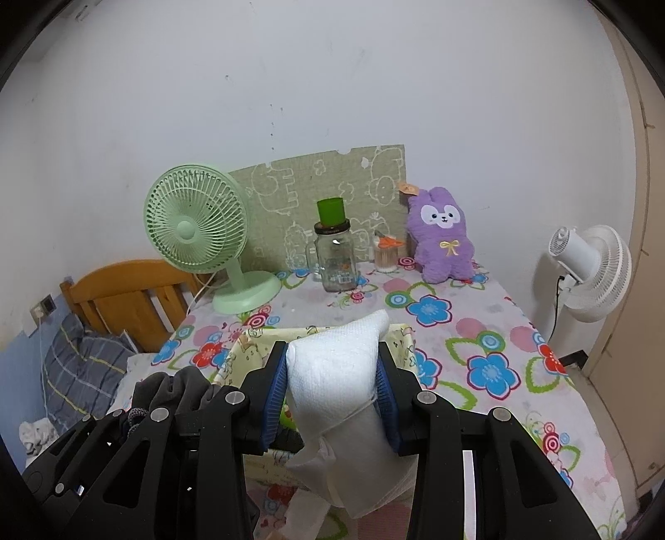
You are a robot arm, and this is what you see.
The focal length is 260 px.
Quick one: depth of the spot at pixel (403,357) (millimeters)? Just the number. 238
Please tell me the depth of the spot at pixel (336,400) as seen from the camera. Use millimeters. Just the number. 88
Quick check: how far is the spot at pixel (227,231) from the spot at pixel (425,209) (millimeters)? Just the number. 397
